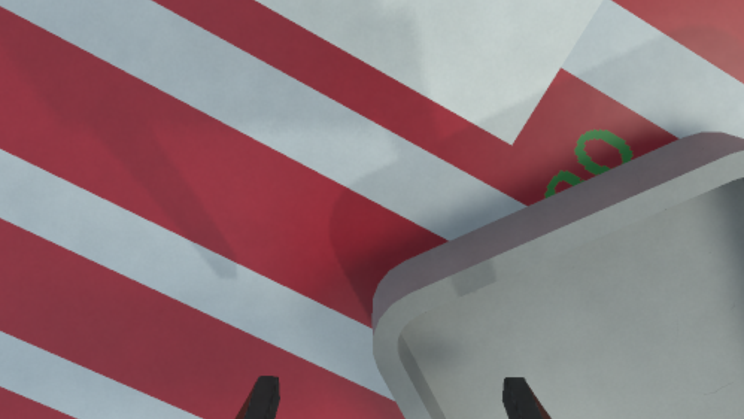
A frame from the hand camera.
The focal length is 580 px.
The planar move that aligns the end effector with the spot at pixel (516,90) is 33 mm to the right and 77 mm up.
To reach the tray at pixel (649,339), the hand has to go right.
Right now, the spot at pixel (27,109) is 123 mm from the gripper tips.
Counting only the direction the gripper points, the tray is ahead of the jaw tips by 21 mm.
